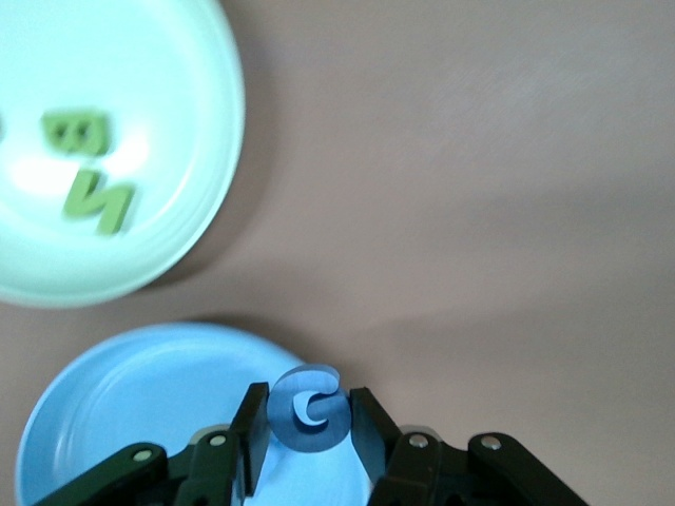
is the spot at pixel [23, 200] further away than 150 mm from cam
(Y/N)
Y
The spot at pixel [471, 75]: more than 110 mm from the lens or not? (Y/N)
Y
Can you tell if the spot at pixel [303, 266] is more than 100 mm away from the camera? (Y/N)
Y
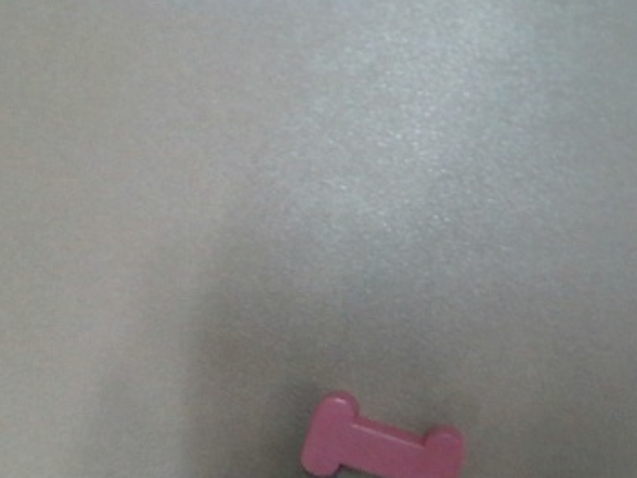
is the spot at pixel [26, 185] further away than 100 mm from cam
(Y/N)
Y
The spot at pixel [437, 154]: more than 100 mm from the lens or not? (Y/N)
Y
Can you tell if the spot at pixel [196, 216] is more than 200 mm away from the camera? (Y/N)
N
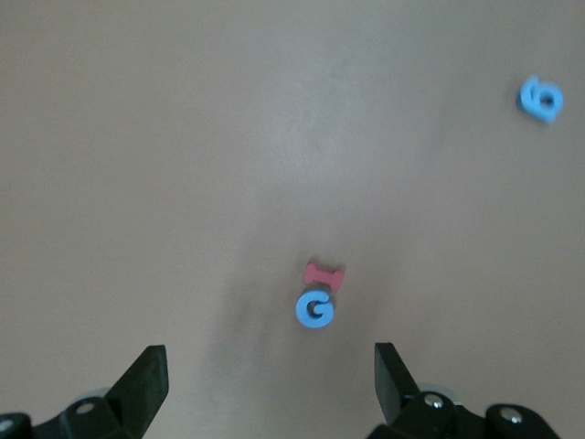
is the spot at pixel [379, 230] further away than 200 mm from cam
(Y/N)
Y
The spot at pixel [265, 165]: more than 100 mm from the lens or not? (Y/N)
Y
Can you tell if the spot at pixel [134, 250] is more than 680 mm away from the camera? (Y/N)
N
